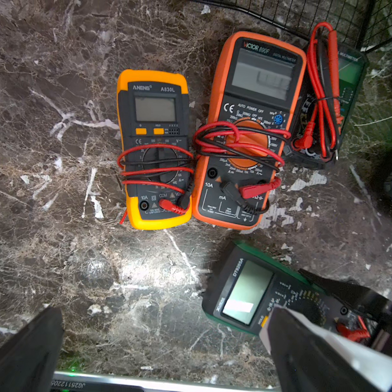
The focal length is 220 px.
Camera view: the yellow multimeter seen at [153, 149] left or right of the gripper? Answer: left
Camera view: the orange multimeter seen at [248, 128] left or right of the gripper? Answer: right
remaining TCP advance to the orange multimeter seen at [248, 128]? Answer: 14.3 centimetres
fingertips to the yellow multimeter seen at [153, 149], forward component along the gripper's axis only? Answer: 14.1 centimetres
